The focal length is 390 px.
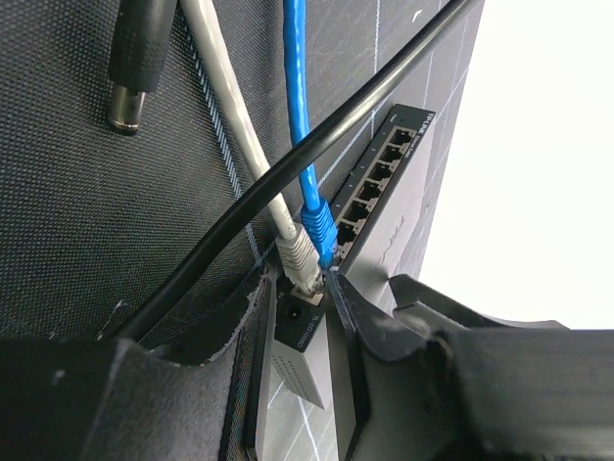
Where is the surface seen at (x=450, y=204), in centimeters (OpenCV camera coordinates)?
(22.9, -4.2, 61.0)

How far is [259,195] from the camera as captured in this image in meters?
0.091

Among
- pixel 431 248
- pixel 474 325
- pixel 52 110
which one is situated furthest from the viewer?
pixel 431 248

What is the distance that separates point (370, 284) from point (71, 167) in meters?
0.173

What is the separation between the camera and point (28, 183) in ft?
0.210

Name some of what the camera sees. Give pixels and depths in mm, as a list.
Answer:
- plug (319,229): 147 mm
- switch port (347,233): 180 mm

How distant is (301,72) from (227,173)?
37mm

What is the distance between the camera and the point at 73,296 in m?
0.079

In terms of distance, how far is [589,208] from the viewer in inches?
19.81

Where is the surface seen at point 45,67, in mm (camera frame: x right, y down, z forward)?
(-42, -26, 61)

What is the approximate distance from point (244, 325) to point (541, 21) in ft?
1.506

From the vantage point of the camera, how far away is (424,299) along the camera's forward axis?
0.846ft

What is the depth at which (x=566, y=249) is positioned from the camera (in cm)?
56.4

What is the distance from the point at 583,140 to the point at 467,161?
0.447 ft

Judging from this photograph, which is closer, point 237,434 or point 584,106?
point 237,434

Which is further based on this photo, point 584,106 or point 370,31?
point 584,106

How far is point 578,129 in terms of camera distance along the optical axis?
0.444 metres

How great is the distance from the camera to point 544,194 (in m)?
0.520
